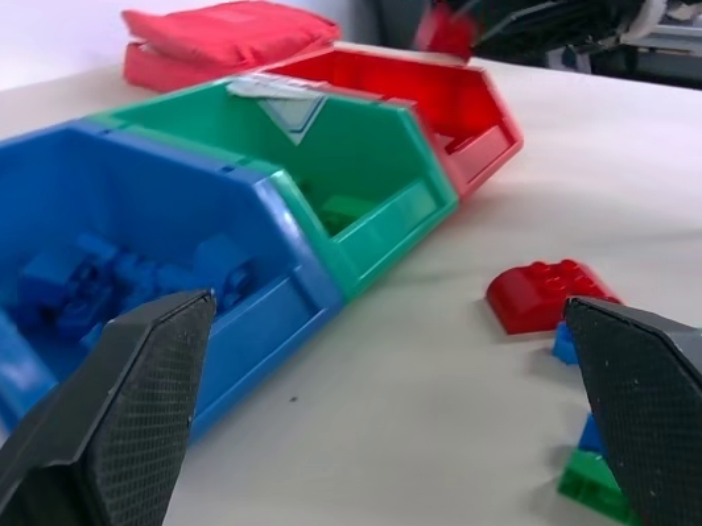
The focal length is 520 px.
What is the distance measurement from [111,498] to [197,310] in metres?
0.038

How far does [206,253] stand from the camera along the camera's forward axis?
0.238 meters

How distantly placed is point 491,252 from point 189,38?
46.0 centimetres

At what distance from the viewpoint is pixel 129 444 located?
65 millimetres

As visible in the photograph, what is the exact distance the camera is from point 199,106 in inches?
13.88

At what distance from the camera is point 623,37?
29.4 centimetres

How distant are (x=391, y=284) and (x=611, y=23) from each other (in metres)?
0.189

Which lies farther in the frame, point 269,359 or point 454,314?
point 454,314

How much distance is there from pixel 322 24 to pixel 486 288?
0.518 metres

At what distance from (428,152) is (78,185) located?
0.199 meters

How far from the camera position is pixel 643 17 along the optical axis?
11.09 inches

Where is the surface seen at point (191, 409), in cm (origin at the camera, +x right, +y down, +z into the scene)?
(-2.7, 2.5, 8.7)

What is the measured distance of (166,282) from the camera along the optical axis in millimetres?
260

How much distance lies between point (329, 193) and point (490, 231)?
0.368 ft

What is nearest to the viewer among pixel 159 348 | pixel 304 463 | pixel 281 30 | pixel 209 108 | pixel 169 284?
pixel 159 348

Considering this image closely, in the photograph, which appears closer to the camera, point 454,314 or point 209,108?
point 454,314

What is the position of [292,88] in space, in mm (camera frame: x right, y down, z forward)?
(-39, -117, 352)

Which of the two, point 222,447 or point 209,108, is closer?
point 222,447

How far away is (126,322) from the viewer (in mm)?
78

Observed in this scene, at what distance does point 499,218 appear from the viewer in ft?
1.182

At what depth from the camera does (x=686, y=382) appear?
0.067 metres

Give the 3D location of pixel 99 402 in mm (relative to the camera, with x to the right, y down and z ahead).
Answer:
(-30, 17, 62)

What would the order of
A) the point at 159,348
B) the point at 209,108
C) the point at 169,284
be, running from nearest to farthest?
the point at 159,348, the point at 169,284, the point at 209,108
